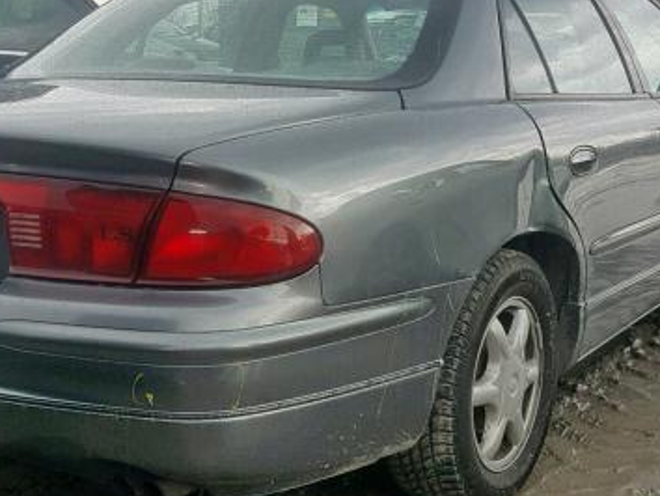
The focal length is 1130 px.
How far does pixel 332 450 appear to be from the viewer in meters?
2.41

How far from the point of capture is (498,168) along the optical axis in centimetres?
287

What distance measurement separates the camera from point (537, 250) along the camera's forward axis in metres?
3.27

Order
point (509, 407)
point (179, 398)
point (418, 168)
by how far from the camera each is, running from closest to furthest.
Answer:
point (179, 398) < point (418, 168) < point (509, 407)

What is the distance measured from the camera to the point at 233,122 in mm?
2435

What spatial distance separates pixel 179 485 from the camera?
232 centimetres

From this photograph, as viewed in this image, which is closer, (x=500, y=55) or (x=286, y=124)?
(x=286, y=124)

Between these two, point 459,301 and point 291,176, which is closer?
point 291,176

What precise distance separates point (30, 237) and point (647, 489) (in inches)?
75.1

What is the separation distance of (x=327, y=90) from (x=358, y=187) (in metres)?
0.47

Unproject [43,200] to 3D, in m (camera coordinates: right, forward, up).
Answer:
(-0.59, 2.28, 0.10)

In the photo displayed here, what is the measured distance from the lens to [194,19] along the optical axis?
3.40 metres

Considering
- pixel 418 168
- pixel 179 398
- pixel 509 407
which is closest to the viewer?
pixel 179 398

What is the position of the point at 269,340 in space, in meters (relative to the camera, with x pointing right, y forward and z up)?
(-0.12, 2.20, -0.18)

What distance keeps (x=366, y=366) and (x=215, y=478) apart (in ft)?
1.35

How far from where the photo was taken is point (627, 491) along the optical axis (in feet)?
10.5

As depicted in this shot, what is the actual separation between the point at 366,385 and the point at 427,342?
0.75 ft

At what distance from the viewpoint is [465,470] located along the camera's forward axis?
2.83 metres

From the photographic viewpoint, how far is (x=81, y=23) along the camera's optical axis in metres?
3.69

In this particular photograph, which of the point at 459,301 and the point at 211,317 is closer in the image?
the point at 211,317

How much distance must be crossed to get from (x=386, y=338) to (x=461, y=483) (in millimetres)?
581

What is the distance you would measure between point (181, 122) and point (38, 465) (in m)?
0.81

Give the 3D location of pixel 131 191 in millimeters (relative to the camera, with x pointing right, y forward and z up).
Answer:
(-396, 2230, 114)
